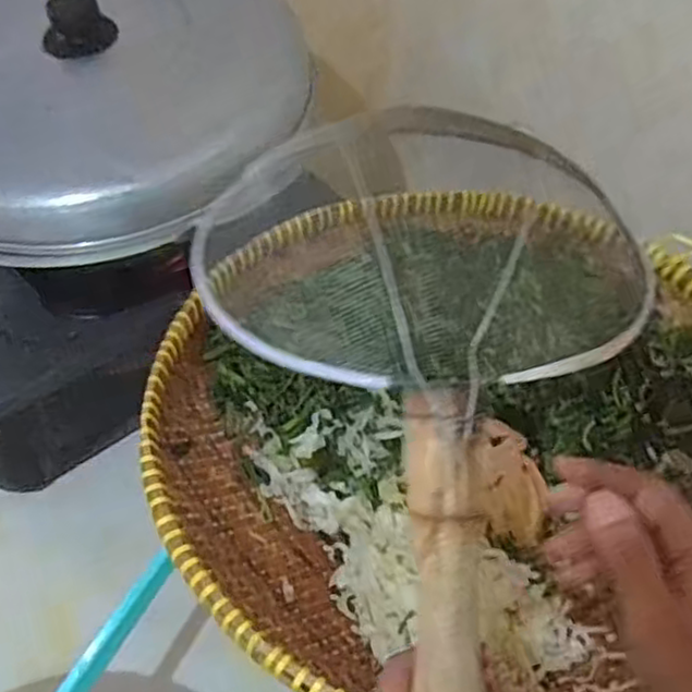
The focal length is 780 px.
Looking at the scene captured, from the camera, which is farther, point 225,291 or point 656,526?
point 225,291

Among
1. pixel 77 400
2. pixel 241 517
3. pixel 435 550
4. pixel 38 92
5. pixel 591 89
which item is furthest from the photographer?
pixel 591 89

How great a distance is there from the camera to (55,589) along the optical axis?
2.182 feet

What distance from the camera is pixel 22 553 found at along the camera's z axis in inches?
26.50

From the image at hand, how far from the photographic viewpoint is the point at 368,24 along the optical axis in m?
0.931

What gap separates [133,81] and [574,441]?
1.455ft

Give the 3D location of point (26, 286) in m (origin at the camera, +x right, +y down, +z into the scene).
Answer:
(-0.285, -0.053, 0.682)

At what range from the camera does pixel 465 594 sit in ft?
1.030

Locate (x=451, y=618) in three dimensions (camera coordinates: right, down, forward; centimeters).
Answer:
(4.3, 11.1, 31.0)

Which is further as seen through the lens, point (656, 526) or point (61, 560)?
point (61, 560)

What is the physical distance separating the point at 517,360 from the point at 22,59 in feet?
1.514

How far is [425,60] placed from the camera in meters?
0.936

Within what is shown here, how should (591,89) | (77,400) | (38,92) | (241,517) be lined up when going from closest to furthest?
(241,517) < (38,92) < (77,400) < (591,89)

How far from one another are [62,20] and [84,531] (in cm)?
43.0

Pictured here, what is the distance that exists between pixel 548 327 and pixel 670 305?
0.093 meters

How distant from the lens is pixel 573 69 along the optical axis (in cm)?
79.0

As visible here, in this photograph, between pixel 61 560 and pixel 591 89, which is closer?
pixel 61 560

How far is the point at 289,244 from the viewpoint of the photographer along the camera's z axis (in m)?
0.632

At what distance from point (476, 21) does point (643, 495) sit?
65.6cm

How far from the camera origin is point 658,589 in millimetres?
311

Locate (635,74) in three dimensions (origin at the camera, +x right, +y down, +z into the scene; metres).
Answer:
(0.264, -0.247, 0.748)

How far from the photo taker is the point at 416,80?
3.144ft

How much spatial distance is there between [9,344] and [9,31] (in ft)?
0.821
